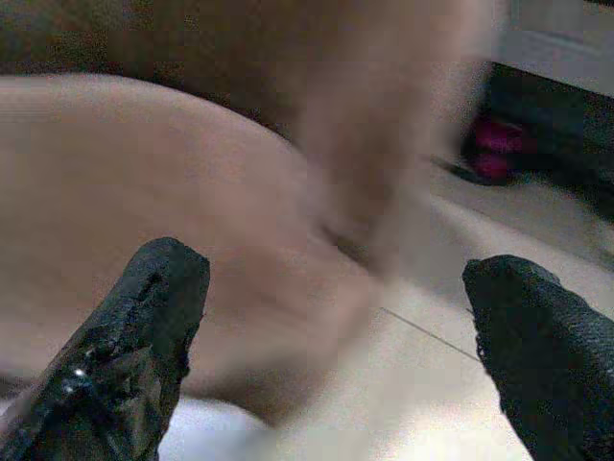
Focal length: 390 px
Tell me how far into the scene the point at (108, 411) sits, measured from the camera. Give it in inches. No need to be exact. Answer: 2 inches
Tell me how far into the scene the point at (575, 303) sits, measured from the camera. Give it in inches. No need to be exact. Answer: 3 inches
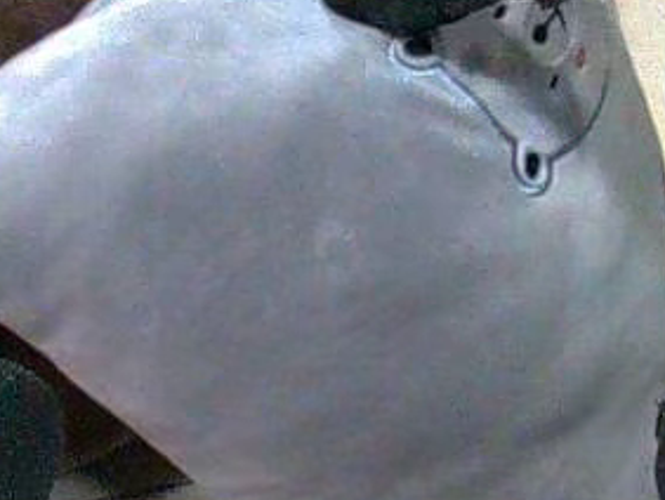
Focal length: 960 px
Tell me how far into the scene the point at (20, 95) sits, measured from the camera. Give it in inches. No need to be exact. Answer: 10 inches
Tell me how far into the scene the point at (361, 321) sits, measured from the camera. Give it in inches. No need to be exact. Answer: 13 inches
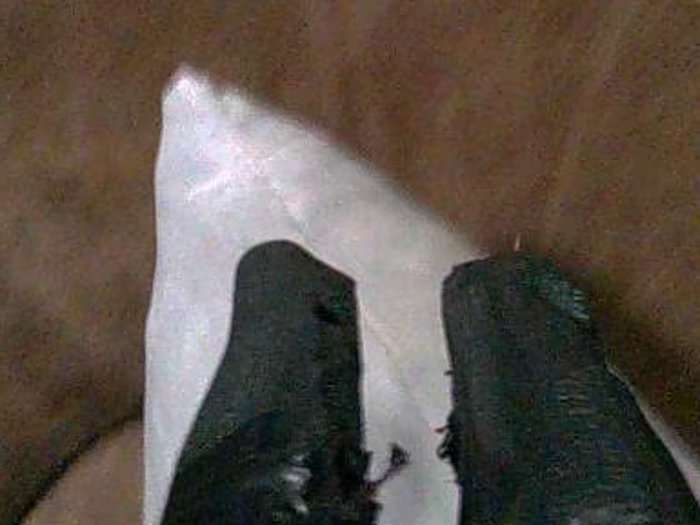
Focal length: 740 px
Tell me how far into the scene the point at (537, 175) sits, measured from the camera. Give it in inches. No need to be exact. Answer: 13 inches
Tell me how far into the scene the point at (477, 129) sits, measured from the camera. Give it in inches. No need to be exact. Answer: 14 inches
